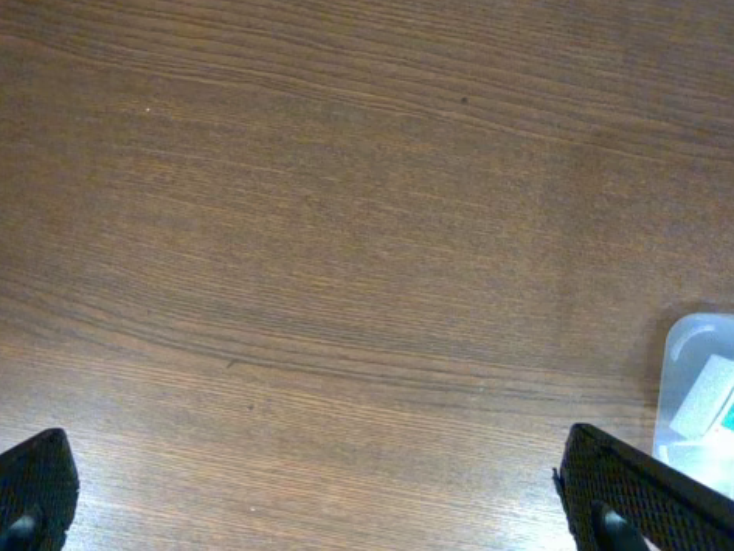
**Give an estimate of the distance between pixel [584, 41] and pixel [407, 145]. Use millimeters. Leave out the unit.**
119

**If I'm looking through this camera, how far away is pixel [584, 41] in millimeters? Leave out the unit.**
303

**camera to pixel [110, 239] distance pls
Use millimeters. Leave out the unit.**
293

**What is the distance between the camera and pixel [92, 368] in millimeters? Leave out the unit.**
299

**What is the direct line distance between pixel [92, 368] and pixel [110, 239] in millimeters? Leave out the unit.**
81

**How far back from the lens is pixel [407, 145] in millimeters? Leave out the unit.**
301

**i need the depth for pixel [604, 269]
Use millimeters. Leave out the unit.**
316

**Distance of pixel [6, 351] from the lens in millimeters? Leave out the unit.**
295

